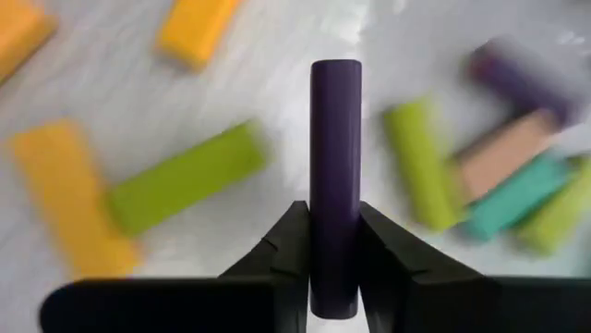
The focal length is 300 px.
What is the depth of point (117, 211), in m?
0.133
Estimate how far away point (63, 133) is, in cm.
13.3
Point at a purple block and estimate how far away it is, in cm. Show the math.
Location: (334, 149)
Opposite edges: (310, 189), (359, 189)
Size in pixels = 359 - 310 = 49 px
Physical size ≈ 1.4 cm
Depth = focal length · physical size / size in pixels = 300 · 1.4 / 49 = 8.6 cm
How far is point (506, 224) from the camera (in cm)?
18.1
